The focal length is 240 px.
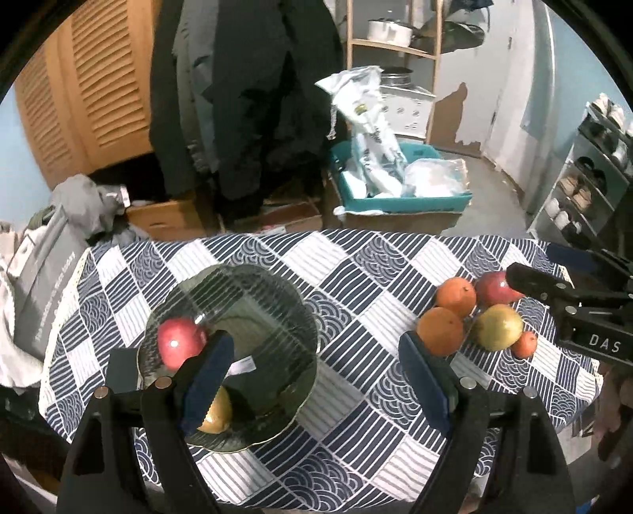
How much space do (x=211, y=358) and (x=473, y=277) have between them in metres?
0.427

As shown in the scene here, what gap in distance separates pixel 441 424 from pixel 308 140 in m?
0.610

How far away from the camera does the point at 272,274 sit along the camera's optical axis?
1.000 ft

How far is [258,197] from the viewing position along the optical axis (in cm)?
81.5

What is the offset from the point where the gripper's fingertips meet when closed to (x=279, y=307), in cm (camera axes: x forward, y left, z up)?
(19.5, 4.8, -2.0)

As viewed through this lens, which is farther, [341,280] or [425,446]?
[341,280]

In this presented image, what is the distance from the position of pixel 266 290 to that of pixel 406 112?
0.685 m

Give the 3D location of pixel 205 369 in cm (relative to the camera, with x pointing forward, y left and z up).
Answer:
(8.0, 4.2, -4.0)

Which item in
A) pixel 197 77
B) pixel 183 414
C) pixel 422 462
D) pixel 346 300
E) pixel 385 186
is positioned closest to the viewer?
pixel 183 414

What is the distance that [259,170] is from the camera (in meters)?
0.553

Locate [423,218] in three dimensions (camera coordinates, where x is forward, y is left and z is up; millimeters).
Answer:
(561, -275, 122)

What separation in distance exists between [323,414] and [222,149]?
0.524m

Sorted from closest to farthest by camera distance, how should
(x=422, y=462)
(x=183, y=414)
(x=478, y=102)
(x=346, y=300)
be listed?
(x=183, y=414) → (x=422, y=462) → (x=346, y=300) → (x=478, y=102)

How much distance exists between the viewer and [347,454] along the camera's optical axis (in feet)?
0.641

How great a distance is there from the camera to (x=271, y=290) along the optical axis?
318 mm

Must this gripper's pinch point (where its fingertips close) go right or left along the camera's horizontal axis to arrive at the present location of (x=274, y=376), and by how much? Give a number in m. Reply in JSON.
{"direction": "left", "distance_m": 0.049}

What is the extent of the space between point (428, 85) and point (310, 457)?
3.474 feet

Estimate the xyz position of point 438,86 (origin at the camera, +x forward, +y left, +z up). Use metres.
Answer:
(1.092, -0.802, 1.166)

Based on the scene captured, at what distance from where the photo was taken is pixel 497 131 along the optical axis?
3.995 ft

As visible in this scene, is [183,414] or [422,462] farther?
[422,462]

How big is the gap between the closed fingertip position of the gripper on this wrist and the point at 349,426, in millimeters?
167

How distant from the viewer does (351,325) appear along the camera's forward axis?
296 mm

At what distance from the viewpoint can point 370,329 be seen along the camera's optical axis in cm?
29.8

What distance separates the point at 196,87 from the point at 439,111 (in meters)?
1.558

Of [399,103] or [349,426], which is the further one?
[399,103]

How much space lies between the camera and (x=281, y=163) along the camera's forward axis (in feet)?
1.985

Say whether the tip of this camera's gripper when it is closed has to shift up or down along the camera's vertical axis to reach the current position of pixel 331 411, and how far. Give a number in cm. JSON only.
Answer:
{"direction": "down", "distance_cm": 12.4}
